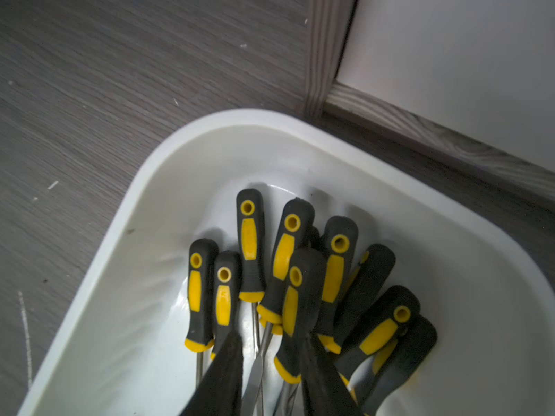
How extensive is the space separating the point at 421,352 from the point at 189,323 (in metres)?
0.125

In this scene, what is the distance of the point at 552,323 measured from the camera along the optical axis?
0.070 meters

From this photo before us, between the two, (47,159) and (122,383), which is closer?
(122,383)

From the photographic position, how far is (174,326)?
147 mm

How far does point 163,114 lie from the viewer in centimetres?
15.9

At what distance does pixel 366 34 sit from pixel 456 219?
2.61 inches

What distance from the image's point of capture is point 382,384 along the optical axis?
0.390 ft

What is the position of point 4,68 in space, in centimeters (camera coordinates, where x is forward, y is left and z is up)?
(17.4, 20.6, 9.8)

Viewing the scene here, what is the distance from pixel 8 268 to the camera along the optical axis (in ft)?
0.560

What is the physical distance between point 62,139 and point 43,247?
7.5 centimetres

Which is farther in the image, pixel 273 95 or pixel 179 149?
pixel 273 95

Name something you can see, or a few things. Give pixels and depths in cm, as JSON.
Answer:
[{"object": "storage box", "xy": [143, 216], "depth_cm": 9.7}]

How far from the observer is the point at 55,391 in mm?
99

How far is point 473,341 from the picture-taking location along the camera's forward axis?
97 mm

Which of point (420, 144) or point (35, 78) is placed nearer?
point (420, 144)

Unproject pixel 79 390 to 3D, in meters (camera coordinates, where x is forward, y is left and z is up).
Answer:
(0.113, 0.097, -0.084)

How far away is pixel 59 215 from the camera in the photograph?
167 mm

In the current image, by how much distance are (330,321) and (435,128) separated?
103 millimetres
